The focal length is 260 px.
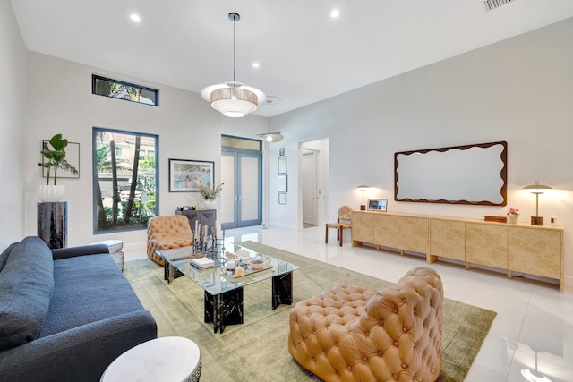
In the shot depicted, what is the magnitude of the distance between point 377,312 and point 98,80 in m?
6.32

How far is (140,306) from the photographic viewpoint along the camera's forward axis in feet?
6.62

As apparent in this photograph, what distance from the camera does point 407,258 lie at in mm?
4891

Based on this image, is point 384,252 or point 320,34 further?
point 384,252

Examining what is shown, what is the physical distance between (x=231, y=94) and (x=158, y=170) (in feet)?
11.7

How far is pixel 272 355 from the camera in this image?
2.11 metres

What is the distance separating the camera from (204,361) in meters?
2.03

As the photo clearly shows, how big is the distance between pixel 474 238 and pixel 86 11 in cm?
640

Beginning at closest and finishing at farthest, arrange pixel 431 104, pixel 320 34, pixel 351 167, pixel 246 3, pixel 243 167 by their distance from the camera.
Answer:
pixel 246 3 < pixel 320 34 < pixel 431 104 < pixel 351 167 < pixel 243 167

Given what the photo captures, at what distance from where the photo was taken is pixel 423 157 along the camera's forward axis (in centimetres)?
499

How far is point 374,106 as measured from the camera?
5.75m

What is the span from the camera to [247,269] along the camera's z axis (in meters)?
2.87

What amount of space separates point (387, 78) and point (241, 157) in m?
4.70

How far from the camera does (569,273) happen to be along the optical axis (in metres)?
3.56

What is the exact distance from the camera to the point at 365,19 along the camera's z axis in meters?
3.54

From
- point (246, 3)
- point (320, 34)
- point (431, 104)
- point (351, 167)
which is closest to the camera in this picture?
point (246, 3)

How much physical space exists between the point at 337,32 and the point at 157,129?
4.26 meters

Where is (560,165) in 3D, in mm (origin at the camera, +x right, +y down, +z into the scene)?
(3799, -361, 3619)

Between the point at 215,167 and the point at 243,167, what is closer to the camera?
the point at 215,167

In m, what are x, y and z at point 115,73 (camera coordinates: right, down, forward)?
(-3.46, -2.37, 5.26)

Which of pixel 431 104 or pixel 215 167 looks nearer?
pixel 431 104

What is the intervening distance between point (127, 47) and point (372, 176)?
5217mm

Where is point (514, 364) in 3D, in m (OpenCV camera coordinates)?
(1.77, 1.35, 2.03)
